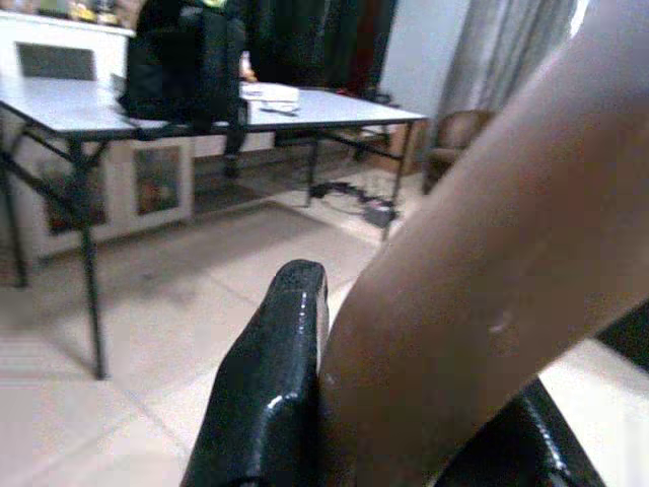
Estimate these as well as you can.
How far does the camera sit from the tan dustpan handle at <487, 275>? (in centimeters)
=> 6.2 cm.
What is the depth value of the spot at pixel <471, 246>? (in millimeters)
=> 64 mm.
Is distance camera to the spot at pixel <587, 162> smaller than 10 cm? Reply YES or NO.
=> YES.
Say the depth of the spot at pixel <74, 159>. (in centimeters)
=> 83.8 cm.
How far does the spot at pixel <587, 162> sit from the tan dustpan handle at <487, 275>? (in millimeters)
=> 21 mm.
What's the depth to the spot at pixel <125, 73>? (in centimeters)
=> 93.0 cm.
